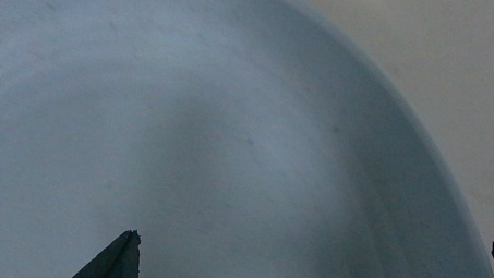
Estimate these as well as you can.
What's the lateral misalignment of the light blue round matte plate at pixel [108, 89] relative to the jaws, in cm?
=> 6 cm left.
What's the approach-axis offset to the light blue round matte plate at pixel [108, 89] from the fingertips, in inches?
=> 2 in.
